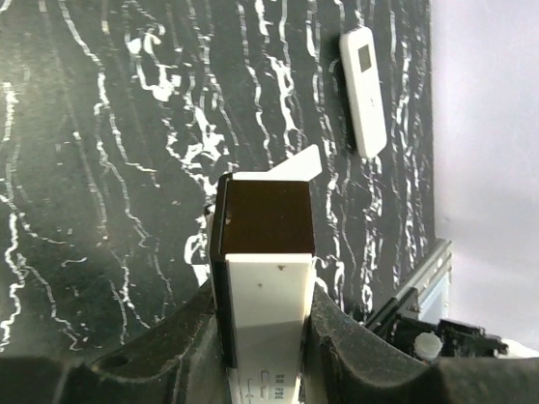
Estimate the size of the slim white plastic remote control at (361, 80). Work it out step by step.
True span ≈ 13.3 cm
Edge pixels: (354, 30), (373, 157)
Span in the image = √((373 - 354)² + (157 - 30)²) = 128 px
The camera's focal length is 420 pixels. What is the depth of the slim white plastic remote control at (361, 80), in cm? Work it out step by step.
Distance = focal length × true span / span in the image = 420 × 13.3 / 128 = 43.6 cm
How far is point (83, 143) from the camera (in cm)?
22.7
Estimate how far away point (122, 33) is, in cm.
23.8
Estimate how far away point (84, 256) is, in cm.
23.4
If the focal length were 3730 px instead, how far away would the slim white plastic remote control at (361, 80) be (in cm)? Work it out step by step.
Distance = focal length × true span / span in the image = 3730 × 13.3 / 128 = 387.6 cm
